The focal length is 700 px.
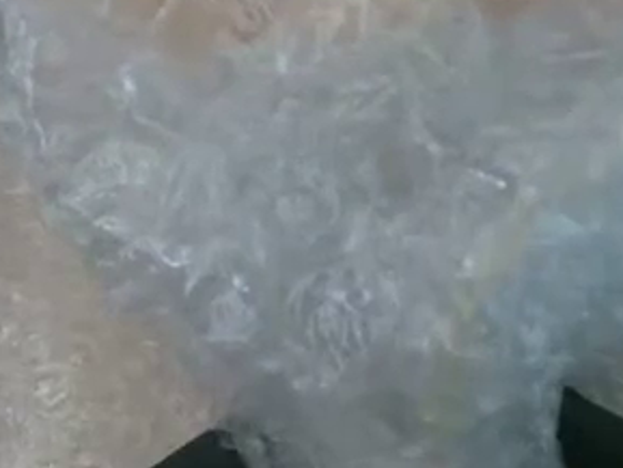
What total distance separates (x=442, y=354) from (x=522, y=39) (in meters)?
0.05

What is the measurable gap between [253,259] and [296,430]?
0.086 feet

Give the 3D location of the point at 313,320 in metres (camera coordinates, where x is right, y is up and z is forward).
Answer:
(0.000, -0.013, 0.101)

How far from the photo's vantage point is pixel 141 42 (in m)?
0.12

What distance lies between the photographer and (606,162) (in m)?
0.10

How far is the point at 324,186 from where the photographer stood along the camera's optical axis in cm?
10.6

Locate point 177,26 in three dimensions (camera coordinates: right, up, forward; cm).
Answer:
(-2.2, 3.4, 11.9)

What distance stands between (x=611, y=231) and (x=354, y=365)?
0.04 meters

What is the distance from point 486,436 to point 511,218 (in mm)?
31

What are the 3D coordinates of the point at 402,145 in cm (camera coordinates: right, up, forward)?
(1.4, 1.3, 10.5)

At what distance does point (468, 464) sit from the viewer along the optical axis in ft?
0.30

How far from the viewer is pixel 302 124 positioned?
11.0 centimetres

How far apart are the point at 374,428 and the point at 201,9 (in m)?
0.07

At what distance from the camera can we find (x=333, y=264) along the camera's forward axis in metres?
0.10

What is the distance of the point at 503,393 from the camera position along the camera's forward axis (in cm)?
9.4

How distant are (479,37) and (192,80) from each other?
0.05 meters

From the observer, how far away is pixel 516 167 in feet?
0.33

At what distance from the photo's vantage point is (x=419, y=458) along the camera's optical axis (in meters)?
0.09
